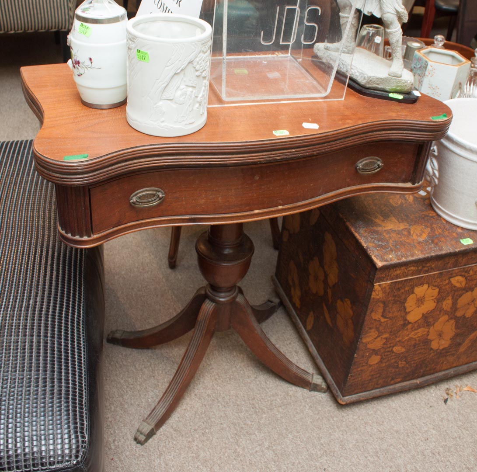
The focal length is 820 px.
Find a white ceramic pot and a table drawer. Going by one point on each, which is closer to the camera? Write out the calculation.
White ceramic pot: at (168, 73), depth: about 138.3 cm
Table drawer: at (247, 185), depth: about 152.3 cm
Depths: 138.3 < 152.3
Closer: white ceramic pot
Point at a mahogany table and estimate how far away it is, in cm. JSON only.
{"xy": [218, 191], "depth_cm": 151.1}
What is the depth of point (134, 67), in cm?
140.0
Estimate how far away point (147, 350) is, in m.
2.177
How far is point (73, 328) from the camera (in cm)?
159.1
